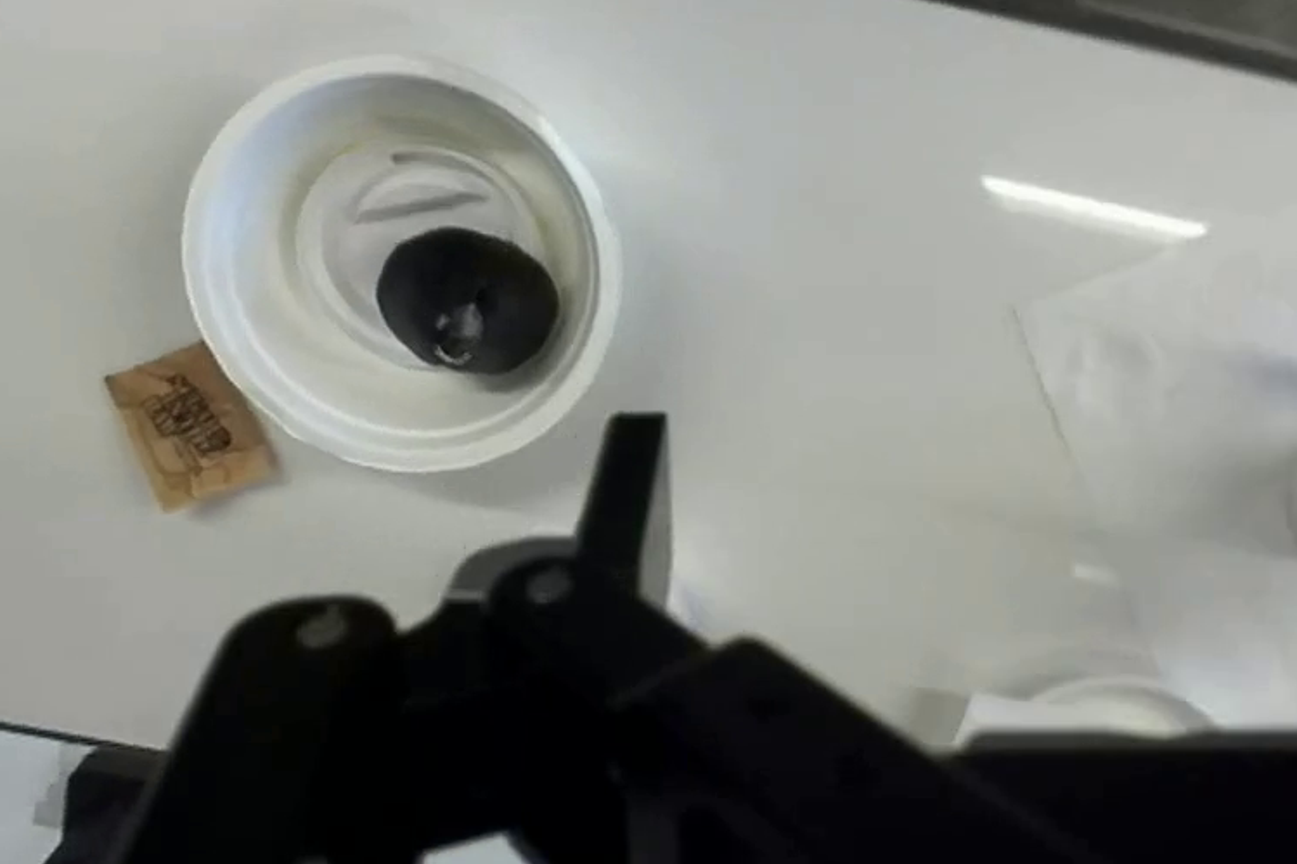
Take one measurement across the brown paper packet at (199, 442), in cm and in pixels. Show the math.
Real span ≈ 6.1 cm
Edge pixels: (162, 357), (222, 494)
Span in pixels = √((222 - 162)² + (494 - 357)²) = 150 px
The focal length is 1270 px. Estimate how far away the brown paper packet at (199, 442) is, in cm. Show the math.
Depth = focal length × real span / span in pixels = 1270 × 6.1 / 150 = 51.6 cm
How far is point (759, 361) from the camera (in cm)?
51.5
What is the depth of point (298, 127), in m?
0.460
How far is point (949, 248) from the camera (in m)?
0.503
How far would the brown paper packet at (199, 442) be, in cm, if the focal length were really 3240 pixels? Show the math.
Depth = focal length × real span / span in pixels = 3240 × 6.1 / 150 = 131.8 cm
